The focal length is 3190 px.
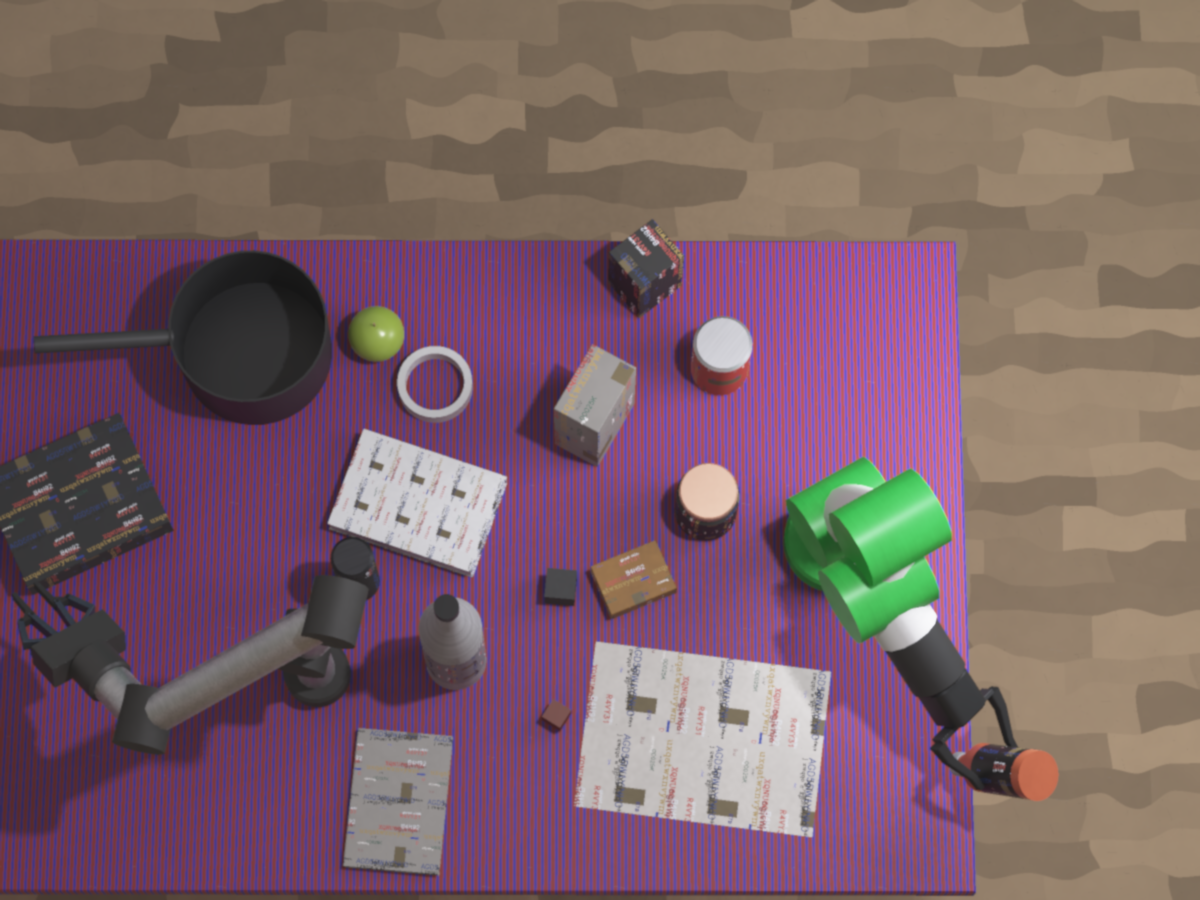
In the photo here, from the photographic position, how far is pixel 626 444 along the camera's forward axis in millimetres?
4083

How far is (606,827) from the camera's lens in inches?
155.47

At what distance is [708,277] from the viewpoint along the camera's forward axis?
4.14 m

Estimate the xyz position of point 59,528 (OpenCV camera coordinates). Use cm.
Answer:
(-67.8, 9.8, 400.1)

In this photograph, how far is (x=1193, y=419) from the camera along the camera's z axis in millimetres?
4929

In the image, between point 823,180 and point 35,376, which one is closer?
point 35,376

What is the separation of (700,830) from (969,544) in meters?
1.07

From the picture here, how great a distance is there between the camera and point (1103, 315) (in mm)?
4975

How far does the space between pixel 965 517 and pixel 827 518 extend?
109.2 cm

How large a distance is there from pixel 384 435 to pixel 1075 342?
53.16 inches

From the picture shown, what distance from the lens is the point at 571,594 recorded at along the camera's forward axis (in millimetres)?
3990

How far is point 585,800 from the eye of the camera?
3.96 m

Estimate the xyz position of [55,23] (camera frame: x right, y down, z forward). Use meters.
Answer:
(-0.870, -0.681, 5.099)

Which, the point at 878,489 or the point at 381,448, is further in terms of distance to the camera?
the point at 381,448

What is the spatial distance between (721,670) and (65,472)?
862 millimetres

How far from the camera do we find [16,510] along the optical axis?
4007 millimetres

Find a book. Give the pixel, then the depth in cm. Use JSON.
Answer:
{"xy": [398, 801], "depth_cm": 394.4}
